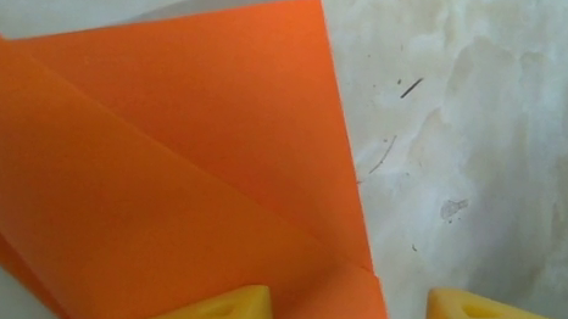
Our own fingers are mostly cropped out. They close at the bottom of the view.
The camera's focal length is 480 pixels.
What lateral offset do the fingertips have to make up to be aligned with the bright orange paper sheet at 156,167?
left: 3.1 centimetres

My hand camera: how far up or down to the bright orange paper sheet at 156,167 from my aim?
up: 3.4 centimetres

